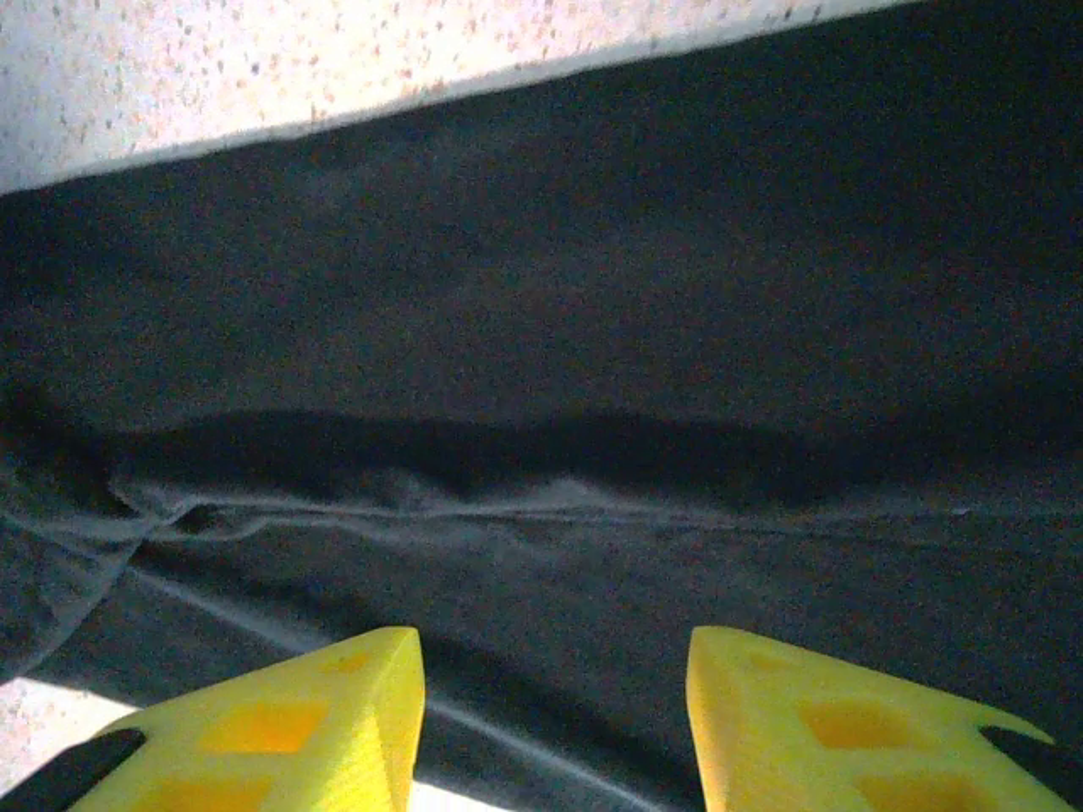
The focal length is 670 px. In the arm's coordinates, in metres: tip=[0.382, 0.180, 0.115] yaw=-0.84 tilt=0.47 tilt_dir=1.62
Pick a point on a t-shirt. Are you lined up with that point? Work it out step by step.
T-shirt: at (559, 305)
Going straight down, the gripper lands at: (684, 481)
Offset right in the picture ~ -0.037 m
Offset up in the picture ~ 0.048 m
Picture right, in the arm's axes = (cos(yaw), sin(yaw)) = (cos(-0.84), sin(-0.84)) = (0.667, -0.745)
Picture up, in the arm's axes = (-sin(yaw), cos(yaw)) = (0.745, 0.667)
Move = offset right * picture right + offset up * picture up = -0.037 * (0.667, -0.745) + 0.048 * (0.745, 0.667) = (0.011, 0.060) m
New position = tip + move = (0.382, 0.180) + (0.011, 0.060) = (0.393, 0.240) m
Distance to move = sqrt(0.011**2 + 0.060**2) = 0.061 m
Lined up (within 0.02 m)? 0.061 >= 0.02, so no
